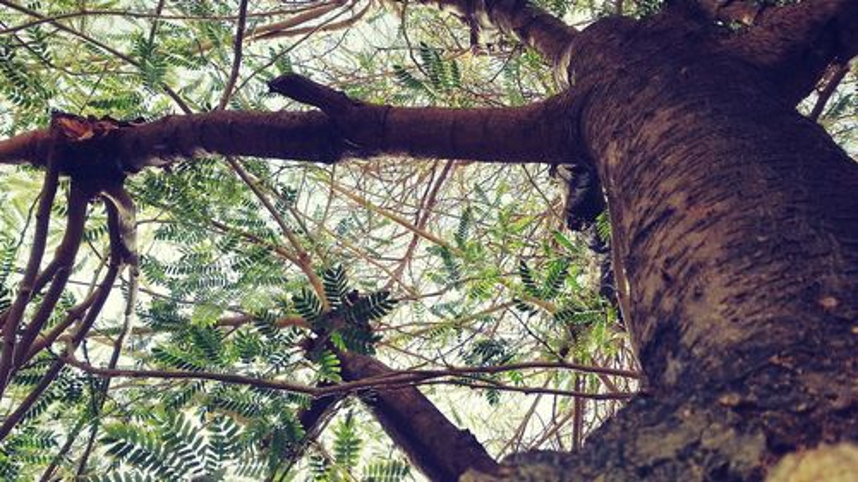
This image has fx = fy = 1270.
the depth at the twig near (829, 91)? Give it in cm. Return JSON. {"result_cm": 267}
